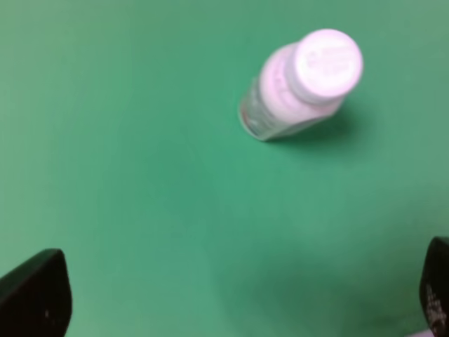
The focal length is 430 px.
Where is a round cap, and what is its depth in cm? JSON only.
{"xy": [325, 64], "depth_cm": 23.4}
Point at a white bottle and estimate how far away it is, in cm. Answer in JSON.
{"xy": [304, 82], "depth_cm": 24.0}
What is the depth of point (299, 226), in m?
0.38
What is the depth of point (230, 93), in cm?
39.1
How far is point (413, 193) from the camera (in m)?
0.39
